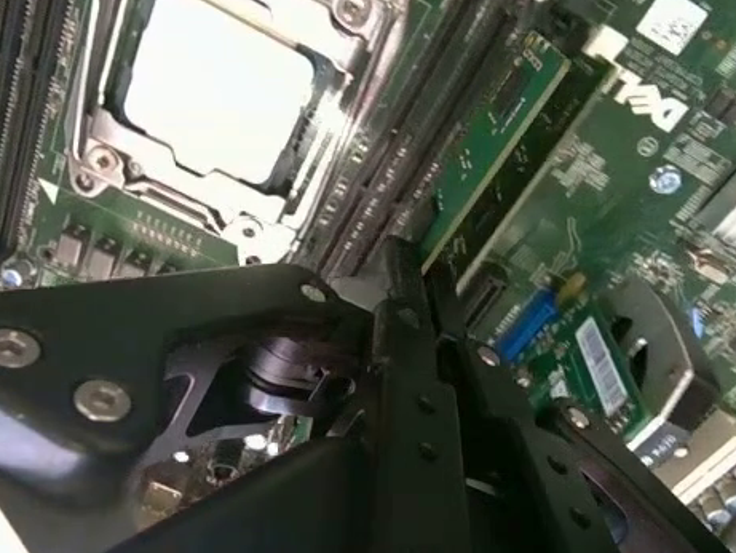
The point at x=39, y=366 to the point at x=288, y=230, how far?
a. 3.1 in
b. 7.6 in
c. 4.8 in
c.
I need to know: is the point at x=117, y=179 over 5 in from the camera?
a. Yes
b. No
a.
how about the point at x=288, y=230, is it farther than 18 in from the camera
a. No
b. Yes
a.
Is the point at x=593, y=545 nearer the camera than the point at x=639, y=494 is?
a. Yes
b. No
a.
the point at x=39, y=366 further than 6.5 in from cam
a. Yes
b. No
b.
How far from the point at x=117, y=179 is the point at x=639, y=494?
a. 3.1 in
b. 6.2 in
b.
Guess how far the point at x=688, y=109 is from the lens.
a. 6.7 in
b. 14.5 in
a.
